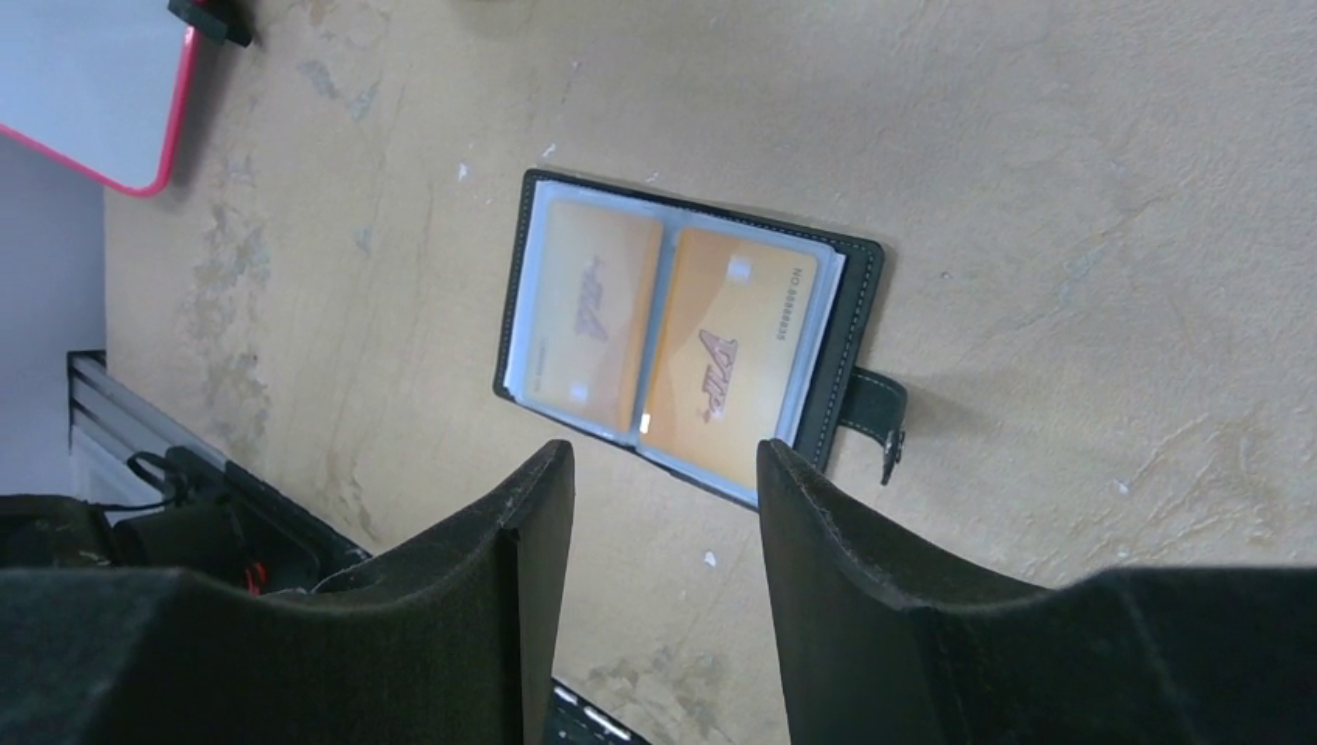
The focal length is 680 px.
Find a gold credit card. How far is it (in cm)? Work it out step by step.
Position in the image: (743, 280)
Edges: (694, 464), (752, 242)
Size in pixels = √((752 − 694)² + (464 − 242)²) = 229 px
Actual size ≈ 8.5 cm
Distance from the camera = focal length × actual size / size in pixels = 680 × 8.5 / 229 = 25.2 cm
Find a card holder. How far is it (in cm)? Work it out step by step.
Position in the image: (688, 306)
Edges: (677, 476), (735, 212)
Size in pixels = √((735 − 677)² + (476 − 212)²) = 270 px
Actual size ≈ 10.2 cm
Distance from the camera = focal length × actual size / size in pixels = 680 × 10.2 / 270 = 25.7 cm
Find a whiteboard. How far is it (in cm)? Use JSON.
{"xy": [93, 55], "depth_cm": 39.7}
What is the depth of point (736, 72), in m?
0.241
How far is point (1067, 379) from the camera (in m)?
0.198
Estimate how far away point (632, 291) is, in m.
0.262
